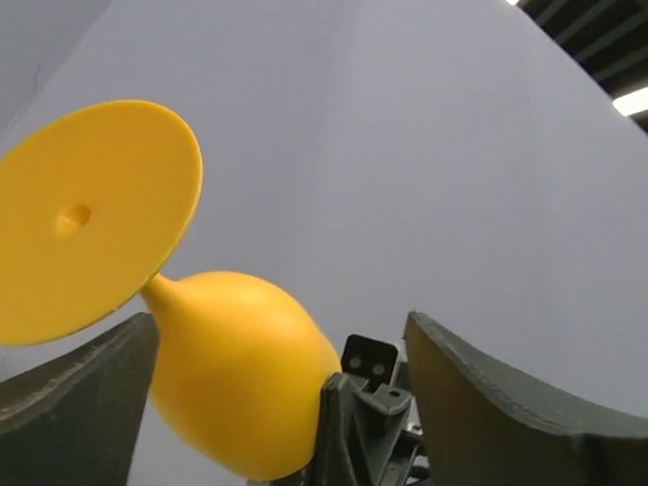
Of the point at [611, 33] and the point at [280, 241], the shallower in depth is the point at [280, 241].
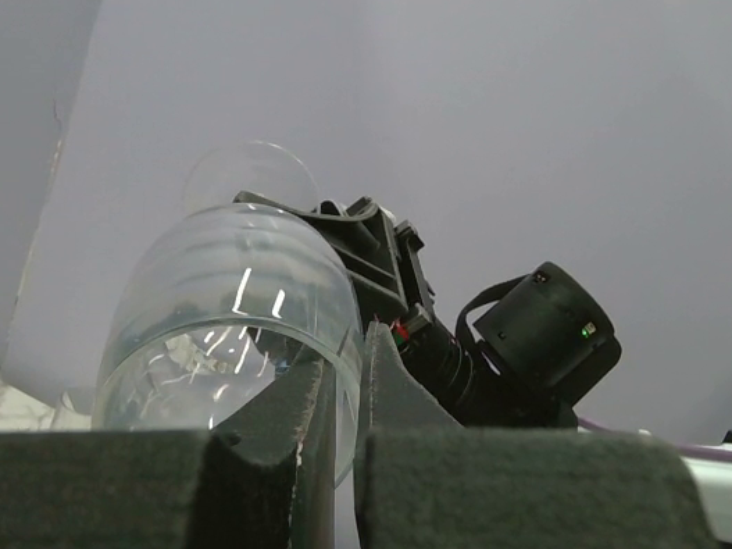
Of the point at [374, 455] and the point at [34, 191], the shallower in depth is the point at [374, 455].
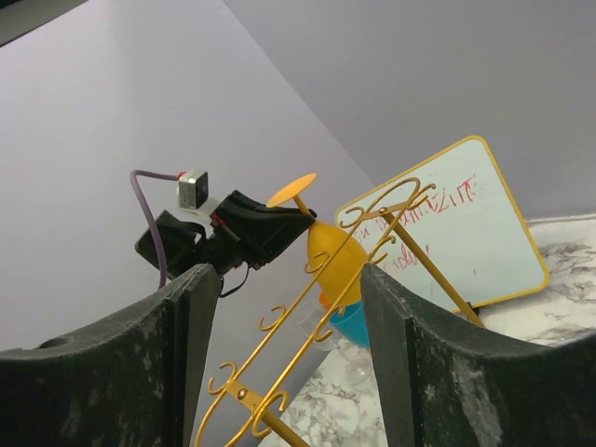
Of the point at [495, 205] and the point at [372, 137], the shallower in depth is the point at [495, 205].
